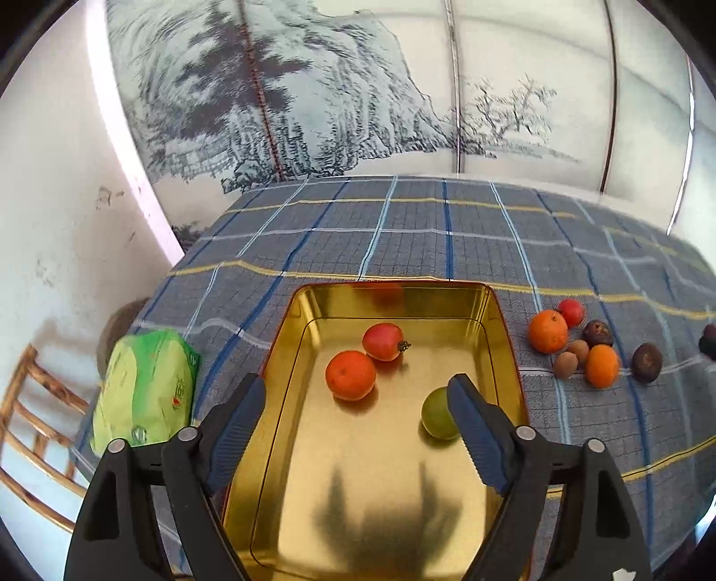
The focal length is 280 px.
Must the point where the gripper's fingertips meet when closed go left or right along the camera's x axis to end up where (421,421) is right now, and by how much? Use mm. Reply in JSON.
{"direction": "right", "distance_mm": 50}

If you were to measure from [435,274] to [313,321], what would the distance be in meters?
0.147

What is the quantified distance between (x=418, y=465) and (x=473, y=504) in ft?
0.172

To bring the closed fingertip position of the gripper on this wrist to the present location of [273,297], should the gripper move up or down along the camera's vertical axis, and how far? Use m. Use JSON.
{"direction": "up", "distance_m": 0.042}

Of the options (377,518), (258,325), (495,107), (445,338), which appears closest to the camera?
(377,518)

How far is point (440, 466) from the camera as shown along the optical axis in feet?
0.545

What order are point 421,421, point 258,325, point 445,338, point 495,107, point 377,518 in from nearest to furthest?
1. point 377,518
2. point 421,421
3. point 445,338
4. point 258,325
5. point 495,107

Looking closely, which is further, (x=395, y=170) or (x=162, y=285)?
(x=395, y=170)

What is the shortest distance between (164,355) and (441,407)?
235 mm

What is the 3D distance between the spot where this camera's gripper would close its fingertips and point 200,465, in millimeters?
84

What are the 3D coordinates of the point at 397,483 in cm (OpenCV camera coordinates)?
(2.9, 12.6, 16.2)

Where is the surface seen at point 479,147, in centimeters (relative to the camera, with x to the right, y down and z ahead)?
(32.8, -42.0, 59.9)

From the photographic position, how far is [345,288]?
0.248 m

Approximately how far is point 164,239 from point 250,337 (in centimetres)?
90.9

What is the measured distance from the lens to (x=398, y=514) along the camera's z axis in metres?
0.145

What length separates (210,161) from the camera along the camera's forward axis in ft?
2.157

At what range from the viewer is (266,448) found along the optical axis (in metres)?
0.180

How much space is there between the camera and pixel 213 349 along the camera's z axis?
237 millimetres

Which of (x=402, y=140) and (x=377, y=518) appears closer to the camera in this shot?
(x=377, y=518)

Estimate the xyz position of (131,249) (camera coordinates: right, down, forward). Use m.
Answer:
(-0.798, -0.193, 0.723)

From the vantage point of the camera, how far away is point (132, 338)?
0.211 m

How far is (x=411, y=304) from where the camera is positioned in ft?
0.825

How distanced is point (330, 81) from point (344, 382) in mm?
679

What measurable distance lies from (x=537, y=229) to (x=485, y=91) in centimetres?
43.4

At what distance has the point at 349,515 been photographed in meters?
0.148

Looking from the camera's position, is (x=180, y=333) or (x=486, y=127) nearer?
(x=180, y=333)

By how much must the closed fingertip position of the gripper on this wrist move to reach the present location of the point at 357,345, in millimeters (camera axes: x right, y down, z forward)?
(1, 4, 123)
